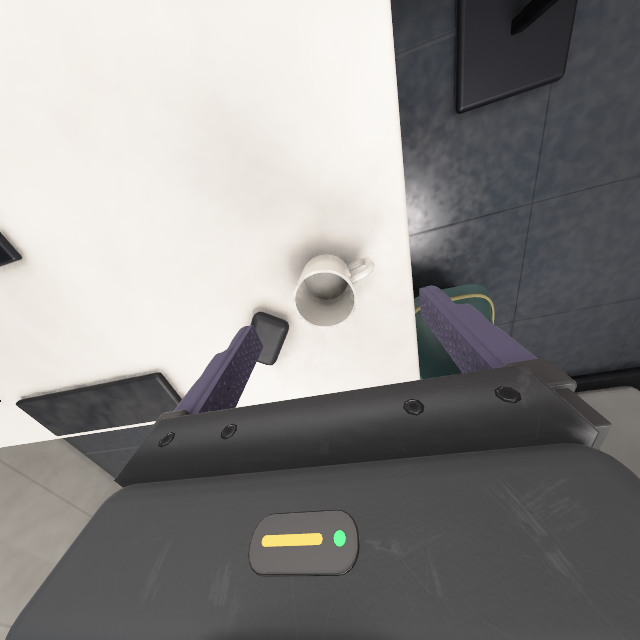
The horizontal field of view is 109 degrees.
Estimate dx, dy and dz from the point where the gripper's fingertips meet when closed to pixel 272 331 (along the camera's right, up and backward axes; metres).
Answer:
(-0.095, -0.021, -0.254)

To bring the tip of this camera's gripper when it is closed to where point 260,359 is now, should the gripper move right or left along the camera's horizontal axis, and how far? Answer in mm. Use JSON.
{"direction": "left", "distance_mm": 126}

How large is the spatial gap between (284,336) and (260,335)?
0.043 metres

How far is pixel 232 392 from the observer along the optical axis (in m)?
0.118

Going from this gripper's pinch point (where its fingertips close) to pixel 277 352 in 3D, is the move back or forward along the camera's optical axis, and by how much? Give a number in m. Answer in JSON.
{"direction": "forward", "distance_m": 0.283}

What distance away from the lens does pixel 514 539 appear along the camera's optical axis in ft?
0.105

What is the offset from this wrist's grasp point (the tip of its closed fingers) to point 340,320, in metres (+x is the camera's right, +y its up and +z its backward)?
(0.020, -0.001, -0.169)

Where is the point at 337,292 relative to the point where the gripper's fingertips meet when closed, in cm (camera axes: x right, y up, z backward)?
(2.1, 4.8, -23.7)

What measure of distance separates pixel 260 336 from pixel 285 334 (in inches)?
1.80

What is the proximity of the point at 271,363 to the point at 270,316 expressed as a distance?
0.101 metres

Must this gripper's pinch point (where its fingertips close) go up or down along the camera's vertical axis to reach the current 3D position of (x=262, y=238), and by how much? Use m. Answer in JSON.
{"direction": "up", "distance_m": 0.129}

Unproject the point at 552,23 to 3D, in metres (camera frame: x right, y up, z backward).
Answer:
(0.716, 0.914, -0.694)

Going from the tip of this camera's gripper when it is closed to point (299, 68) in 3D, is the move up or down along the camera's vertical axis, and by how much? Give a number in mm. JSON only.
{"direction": "up", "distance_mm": 293}

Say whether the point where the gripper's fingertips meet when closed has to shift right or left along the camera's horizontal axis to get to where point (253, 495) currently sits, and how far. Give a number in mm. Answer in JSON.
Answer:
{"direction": "left", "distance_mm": 23}

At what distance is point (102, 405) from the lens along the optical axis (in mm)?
550

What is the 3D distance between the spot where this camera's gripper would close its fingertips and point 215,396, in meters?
0.083

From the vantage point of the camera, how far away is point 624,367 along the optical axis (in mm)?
1345

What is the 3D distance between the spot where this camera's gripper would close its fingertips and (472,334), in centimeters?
8.1

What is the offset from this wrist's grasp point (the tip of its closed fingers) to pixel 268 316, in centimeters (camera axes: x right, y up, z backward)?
(-10.2, 0.6, -25.3)

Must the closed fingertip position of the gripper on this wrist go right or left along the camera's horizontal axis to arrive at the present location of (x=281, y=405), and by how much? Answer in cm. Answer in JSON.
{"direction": "left", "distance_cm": 2.1}
